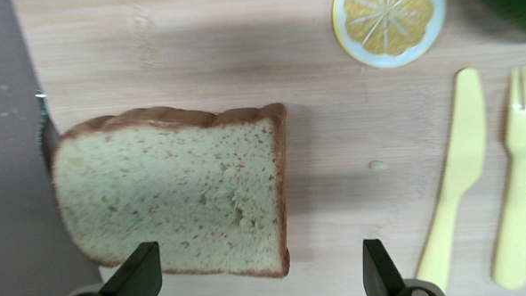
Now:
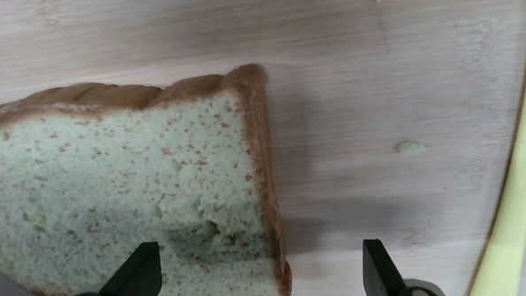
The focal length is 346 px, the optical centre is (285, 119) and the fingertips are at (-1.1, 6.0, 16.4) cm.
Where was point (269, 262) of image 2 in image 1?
[277, 241]
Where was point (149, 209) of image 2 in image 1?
[198, 197]
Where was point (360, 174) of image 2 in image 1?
[343, 182]
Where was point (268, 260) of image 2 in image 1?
[277, 240]
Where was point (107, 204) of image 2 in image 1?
[168, 192]
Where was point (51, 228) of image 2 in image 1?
[121, 208]
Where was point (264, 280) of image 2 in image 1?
[272, 255]
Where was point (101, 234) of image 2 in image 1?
[158, 214]
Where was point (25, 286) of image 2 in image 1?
[88, 255]
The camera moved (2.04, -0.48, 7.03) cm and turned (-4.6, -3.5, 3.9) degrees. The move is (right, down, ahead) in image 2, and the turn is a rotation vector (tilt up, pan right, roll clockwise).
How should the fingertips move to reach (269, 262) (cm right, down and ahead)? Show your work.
In image 1: (277, 241)
Lens distortion: small
Corrected for the turn = (277, 241) rotated by (4.6, 3.5, -3.9) degrees = (305, 210)
Shift in y = 210 - 262 = -52 px
Pixels from centre = 210 - 119 = 91 px
Depth = (focal length * move down - pixels from centre * move ahead) / shift = (346 * (-0.48) - 91 * 7.03) / (-52) = (-166.08 - 639.73) / (-52) = -805.81 / (-52) = 15.5 cm
Right of the camera = (x - centre x) * depth / focal length = (269 - 285) * 15.5 / 346 = -0.7 cm
Down from the camera = (y - centre y) * depth / focal length = (262 - 119) * 15.5 / 346 = 6.4 cm
From the fingertips = (right, down, depth) - fingertips = (-0.7, 6.4, 15.5) - (-1.1, 6.0, 16.4) = (0.4, 0.4, -0.9) cm
Would the fingertips close on that exact spot? yes
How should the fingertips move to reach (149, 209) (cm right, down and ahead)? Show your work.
In image 1: (198, 197)
Lens distortion: small
Corrected for the turn = (198, 197) rotated by (4.6, 3.5, -3.9) degrees = (226, 172)
Shift in x = 226 - 149 = 77 px
Pixels from centre = 226 - 285 = -59 px
Depth = (focal length * move right - pixels from centre * move ahead) / shift = (346 * 2.04 - (-59) * 7.03) / 77 = (705.84 - (-414.77)) / 77 = 1120.61 / 77 = 14.6 cm
Right of the camera = (x - centre x) * depth / focal length = (149 - 285) * 14.6 / 346 = -5.7 cm
Down from the camera = (y - centre y) * depth / focal length = (209 - 119) * 14.6 / 346 = 3.8 cm
From the fingertips = (right, down, depth) - fingertips = (-5.7, 3.8, 14.6) - (-1.1, 6.0, 16.4) = (-4.6, -2.2, -1.8) cm
Would the fingertips close on that exact spot? no
